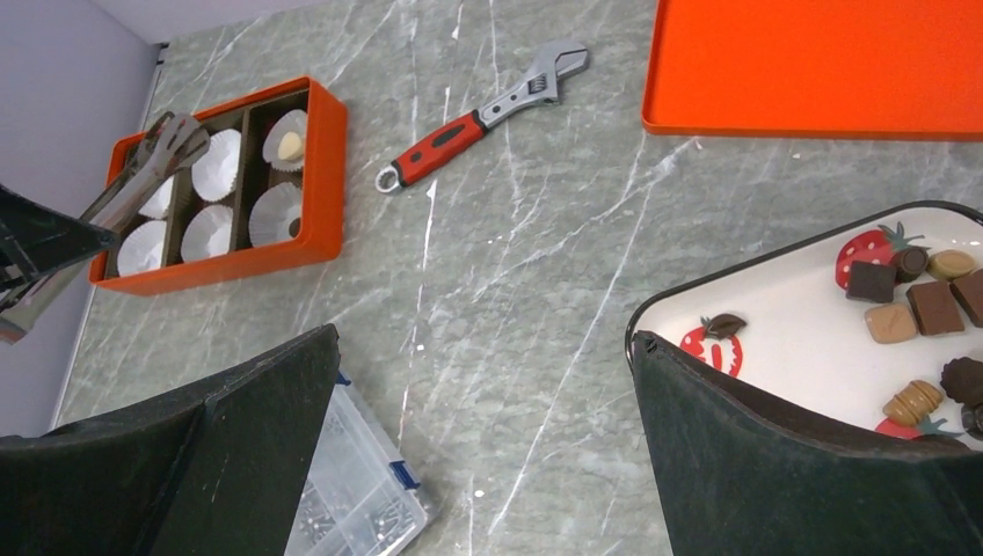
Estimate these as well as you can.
left/right shift for the strawberry tray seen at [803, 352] - 0.230 m to the right
left/right shift for the chocolate seen at [930, 295] - 0.299 m to the right
